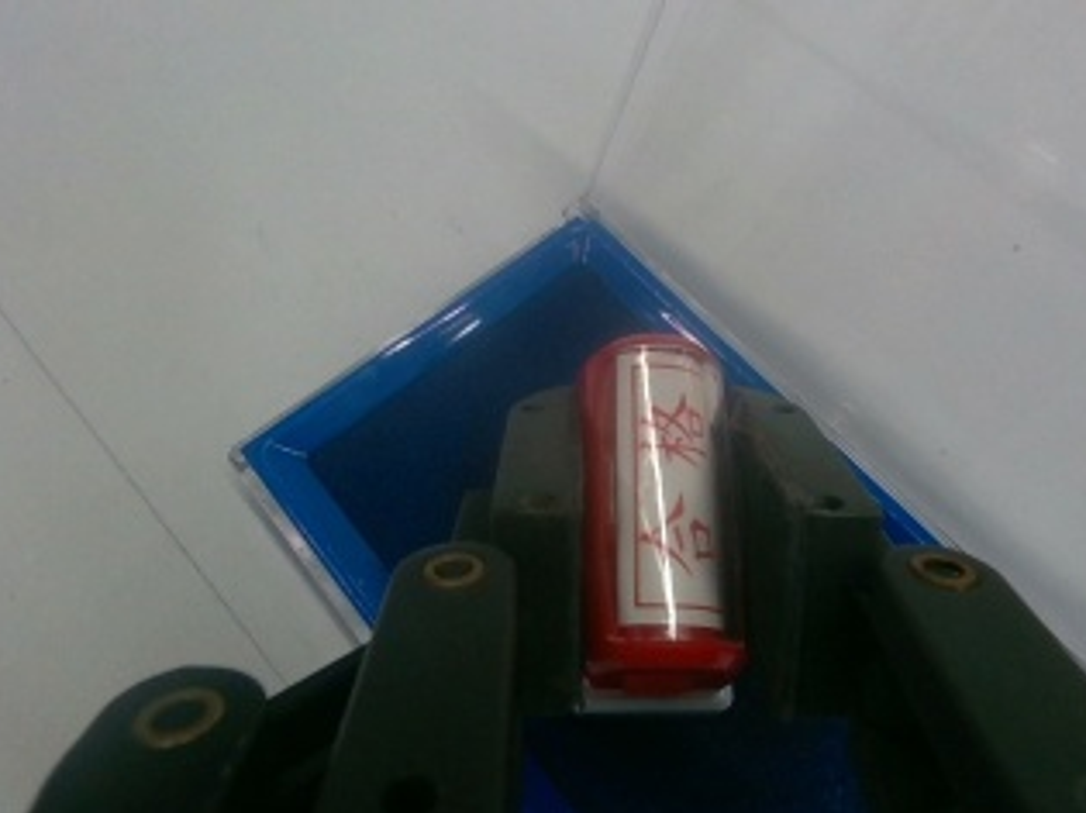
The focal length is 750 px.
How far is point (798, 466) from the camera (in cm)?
8.0
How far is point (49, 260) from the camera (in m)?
0.169
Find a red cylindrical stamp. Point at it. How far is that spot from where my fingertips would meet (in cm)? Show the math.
Where the fingertips would meet: pixel (644, 456), depth ≈ 11.2 cm
Red cylindrical stamp: pixel (663, 645), depth ≈ 7.8 cm
Forward = object depth − fingertip depth = 7.8 − 11.2 = -3.4 cm
Right of the fingertips ≈ -0.1 cm
Down from the fingertips ≈ 1.8 cm
Straight-line distance = √(forward² + right² + down²) = √((-3.4)² + (-0.1)² + 1.8²) = 3.8 cm
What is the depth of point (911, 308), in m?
0.168
